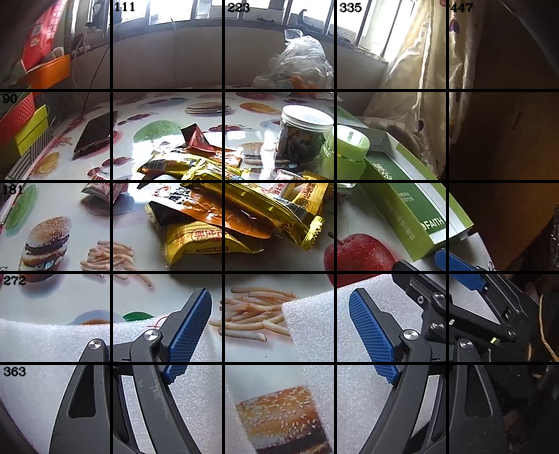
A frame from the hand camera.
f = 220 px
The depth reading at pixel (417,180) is 312 mm.
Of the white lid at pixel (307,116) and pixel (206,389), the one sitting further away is the white lid at pixel (307,116).
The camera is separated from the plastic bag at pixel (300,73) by 446 mm.
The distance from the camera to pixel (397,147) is 339 mm.
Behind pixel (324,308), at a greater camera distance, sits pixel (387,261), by 48 mm.
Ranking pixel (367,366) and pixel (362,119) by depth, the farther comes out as pixel (362,119).
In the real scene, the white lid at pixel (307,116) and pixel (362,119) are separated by 574 mm, point to point.
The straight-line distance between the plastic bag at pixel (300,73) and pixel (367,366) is 609 mm.
